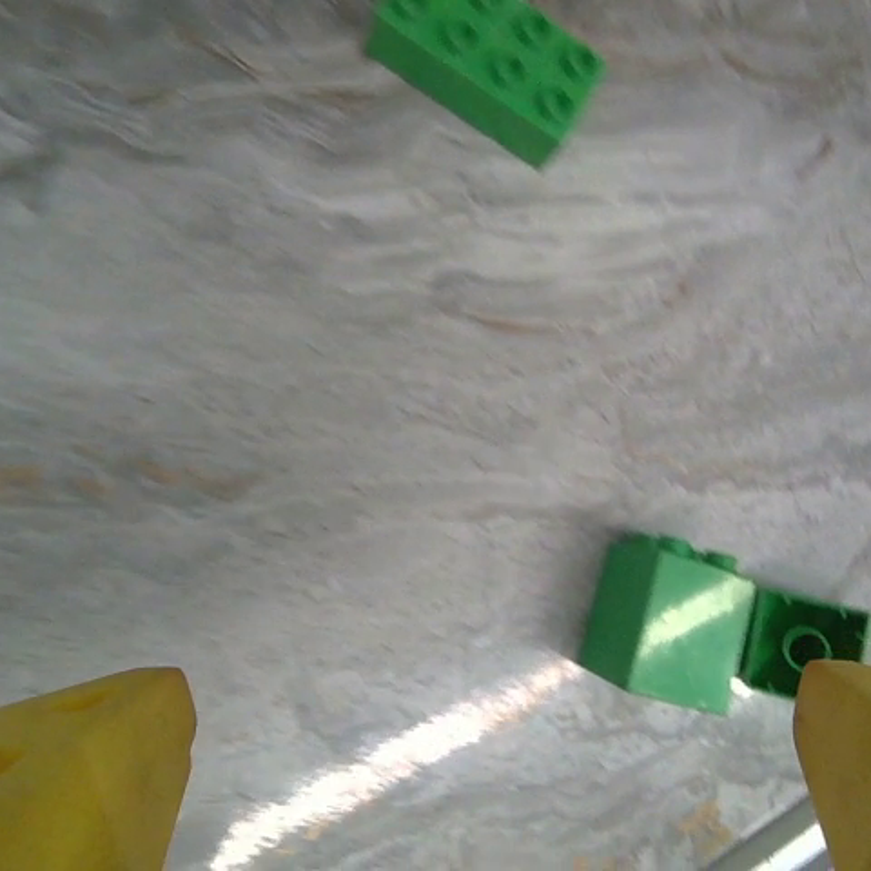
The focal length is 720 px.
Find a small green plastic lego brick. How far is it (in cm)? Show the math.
Pixel: (795, 630)
Endpoints: (791, 698), (815, 599)
Size in the image = sqrt((815 - 791)^2 + (698 - 599)^2) = 102 px
Physical size: about 3.1 cm
Depth = focal length * physical size / size in the image = 720 * 3.1 / 102 = 21.9 cm
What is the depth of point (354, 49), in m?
0.209
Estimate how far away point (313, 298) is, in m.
0.200
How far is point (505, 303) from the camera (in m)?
0.217
